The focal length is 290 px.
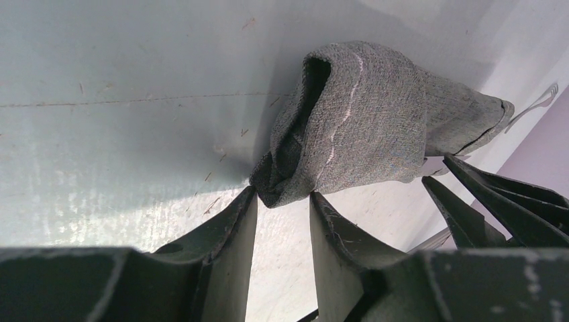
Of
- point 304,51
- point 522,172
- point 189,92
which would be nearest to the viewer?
point 189,92

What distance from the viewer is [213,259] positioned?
2.43 inches

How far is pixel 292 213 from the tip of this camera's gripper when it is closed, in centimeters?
5.8

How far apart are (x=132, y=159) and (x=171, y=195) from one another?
0.090 feet

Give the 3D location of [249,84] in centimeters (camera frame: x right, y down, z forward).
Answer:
(-1.6, -3.3, 12.2)

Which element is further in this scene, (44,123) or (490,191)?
(490,191)

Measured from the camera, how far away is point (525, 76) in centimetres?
35.9

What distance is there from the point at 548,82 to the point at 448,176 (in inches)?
9.32

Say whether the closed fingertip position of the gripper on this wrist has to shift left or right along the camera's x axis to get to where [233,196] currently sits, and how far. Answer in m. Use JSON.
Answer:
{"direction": "left", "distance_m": 0.027}

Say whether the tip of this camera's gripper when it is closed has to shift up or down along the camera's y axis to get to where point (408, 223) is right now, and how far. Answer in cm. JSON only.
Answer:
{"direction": "down", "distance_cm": 7.3}

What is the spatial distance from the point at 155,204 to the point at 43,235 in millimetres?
39

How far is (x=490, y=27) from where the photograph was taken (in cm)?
22.5

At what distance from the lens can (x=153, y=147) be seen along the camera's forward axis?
0.112 metres

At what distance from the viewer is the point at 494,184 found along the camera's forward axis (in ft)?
0.691

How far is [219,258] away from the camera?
6.5 cm

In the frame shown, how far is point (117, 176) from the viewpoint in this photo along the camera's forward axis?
109 mm

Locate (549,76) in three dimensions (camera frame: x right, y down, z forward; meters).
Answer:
(0.398, -0.130, 0.432)

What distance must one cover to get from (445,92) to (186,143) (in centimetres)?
15.5

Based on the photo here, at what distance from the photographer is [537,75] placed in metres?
0.391

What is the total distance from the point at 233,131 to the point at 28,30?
7.5cm

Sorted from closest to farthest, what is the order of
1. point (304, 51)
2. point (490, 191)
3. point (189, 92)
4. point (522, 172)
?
point (189, 92) < point (304, 51) < point (490, 191) < point (522, 172)

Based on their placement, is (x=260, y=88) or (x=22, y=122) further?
(x=260, y=88)

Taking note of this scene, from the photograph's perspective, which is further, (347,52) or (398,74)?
(398,74)

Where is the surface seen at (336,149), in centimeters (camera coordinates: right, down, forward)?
(2.3, -0.6, 13.4)

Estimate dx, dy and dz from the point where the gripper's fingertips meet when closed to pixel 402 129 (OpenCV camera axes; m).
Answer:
(0.068, -0.037, 0.014)

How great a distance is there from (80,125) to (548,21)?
0.415 meters

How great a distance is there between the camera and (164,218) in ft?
0.444
